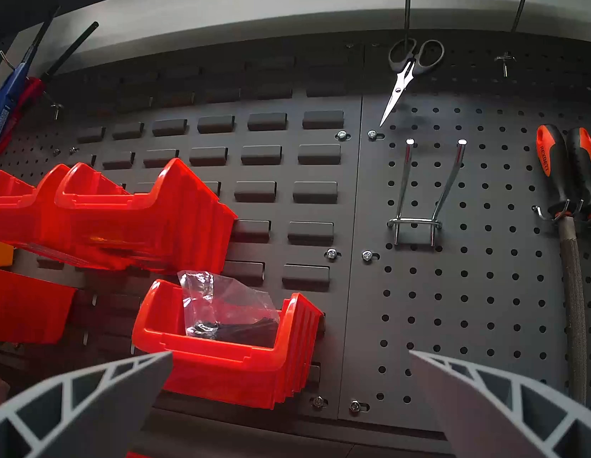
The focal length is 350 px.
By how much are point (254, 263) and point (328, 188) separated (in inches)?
4.74

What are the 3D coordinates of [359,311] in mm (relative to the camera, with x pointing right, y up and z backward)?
(65, -83, -347)

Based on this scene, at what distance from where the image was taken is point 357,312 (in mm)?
346

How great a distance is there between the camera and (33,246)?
31.2 cm

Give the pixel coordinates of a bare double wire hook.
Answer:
[417, 220]

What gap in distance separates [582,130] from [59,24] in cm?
124.5

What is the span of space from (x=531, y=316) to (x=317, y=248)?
8.93 inches

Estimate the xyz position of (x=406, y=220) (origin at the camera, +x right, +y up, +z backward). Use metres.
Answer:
(0.115, 0.010, -0.356)

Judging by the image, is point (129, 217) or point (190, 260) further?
point (190, 260)

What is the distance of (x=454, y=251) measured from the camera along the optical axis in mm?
349

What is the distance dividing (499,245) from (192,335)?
1.008 feet

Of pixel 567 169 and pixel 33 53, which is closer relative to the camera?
pixel 567 169

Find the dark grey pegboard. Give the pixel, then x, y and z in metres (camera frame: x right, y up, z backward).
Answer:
(482, 297), at (0.185, -0.065, -0.327)

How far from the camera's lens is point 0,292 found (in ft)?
1.022

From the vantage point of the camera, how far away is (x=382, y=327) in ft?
1.102

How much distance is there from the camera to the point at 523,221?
34.6cm

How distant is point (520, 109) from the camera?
39.4cm

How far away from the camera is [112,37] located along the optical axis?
2.634ft

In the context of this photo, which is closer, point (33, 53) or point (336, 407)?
point (336, 407)
